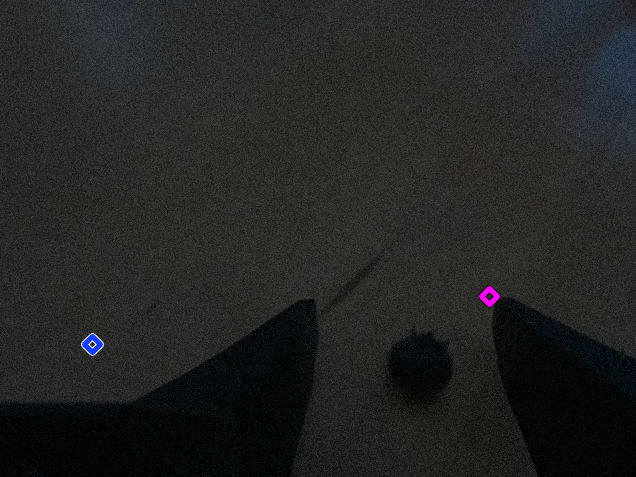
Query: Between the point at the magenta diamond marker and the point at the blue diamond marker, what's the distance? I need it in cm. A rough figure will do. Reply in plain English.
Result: Somewhere around 12 centimetres.
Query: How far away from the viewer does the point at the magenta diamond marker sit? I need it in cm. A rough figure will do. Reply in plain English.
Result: The camera is 14 centimetres from the point at the magenta diamond marker.
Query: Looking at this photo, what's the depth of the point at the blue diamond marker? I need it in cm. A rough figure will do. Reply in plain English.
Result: Around 12 centimetres.
